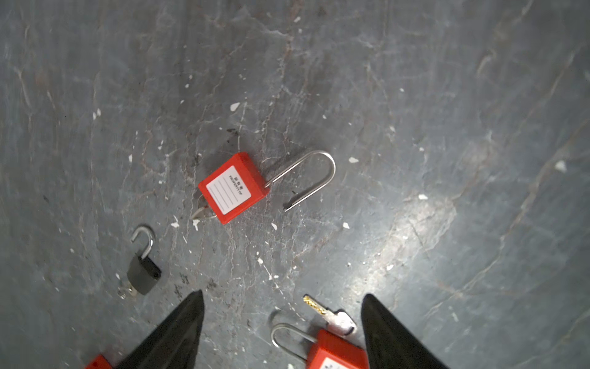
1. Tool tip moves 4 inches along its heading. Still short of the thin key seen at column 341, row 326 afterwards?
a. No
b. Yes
a
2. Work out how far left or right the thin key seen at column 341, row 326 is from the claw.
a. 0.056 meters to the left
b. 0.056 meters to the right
b
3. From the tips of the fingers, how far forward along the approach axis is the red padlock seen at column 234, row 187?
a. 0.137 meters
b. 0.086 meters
b
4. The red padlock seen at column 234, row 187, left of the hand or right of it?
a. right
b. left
b
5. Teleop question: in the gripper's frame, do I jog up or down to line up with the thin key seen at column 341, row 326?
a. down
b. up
a
